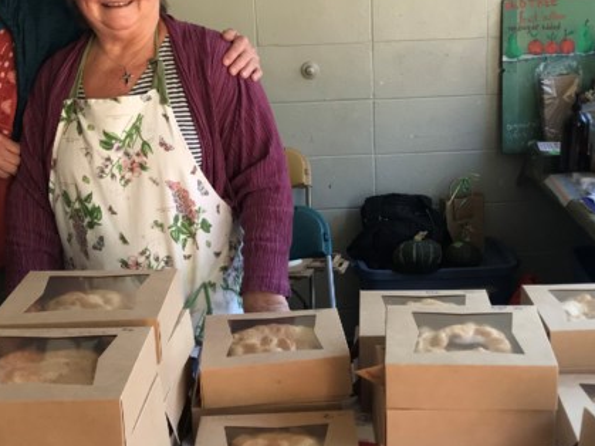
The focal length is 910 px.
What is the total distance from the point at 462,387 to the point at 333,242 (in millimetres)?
2358

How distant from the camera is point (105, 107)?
186cm

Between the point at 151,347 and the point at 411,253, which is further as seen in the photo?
the point at 411,253

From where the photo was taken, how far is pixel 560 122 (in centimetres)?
337

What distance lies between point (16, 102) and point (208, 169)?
1.51 feet

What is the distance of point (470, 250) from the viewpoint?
3.32 meters

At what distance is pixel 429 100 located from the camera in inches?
135

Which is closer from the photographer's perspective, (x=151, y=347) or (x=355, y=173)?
(x=151, y=347)

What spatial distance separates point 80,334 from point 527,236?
263 cm

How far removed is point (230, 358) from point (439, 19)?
2.27m

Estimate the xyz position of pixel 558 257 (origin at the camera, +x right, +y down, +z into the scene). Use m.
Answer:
(1.04, 0.14, 3.56)

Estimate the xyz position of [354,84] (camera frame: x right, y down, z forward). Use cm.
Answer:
(21, -52, 340)

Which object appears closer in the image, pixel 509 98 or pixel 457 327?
pixel 457 327

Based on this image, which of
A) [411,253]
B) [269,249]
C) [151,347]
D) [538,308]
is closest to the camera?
[151,347]

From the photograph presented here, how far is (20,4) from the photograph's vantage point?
201cm

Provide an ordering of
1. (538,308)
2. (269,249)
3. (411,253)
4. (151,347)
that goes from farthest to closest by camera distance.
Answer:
1. (411,253)
2. (269,249)
3. (538,308)
4. (151,347)

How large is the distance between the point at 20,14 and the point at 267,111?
59 centimetres

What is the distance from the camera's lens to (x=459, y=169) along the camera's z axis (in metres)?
3.50

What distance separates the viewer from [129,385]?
109 cm

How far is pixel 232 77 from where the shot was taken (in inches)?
74.4

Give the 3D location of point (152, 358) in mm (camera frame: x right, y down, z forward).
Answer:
(-194, 183, 1223)

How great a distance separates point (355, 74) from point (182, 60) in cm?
159

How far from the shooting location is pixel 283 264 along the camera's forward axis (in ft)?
6.10
